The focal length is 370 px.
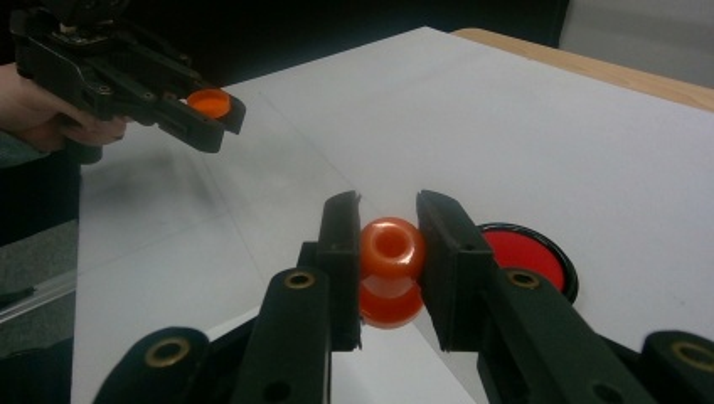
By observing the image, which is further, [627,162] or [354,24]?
[354,24]

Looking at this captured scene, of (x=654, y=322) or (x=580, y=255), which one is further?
(x=580, y=255)

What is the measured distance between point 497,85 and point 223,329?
14.12 inches

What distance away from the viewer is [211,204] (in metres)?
0.290

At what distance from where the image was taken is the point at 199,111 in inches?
9.11

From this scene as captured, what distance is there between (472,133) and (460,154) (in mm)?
34

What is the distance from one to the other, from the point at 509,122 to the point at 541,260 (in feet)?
0.582

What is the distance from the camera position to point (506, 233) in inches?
8.61

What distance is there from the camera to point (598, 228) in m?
0.231

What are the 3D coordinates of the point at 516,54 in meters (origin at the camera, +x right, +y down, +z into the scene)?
(0.215, -0.198, 0.490)

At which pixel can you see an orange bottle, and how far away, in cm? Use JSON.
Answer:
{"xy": [391, 271], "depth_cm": 8.9}

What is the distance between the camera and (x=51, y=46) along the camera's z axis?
8.39 inches

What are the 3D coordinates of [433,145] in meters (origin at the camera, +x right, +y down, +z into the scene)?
(0.068, -0.049, 0.321)

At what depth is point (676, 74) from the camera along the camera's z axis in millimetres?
1309

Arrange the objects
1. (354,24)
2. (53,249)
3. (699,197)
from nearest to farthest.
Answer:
(699,197) < (354,24) < (53,249)

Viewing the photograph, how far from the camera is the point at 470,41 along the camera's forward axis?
1.647 feet

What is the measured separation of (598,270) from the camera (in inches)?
8.13

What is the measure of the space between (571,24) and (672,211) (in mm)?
1630
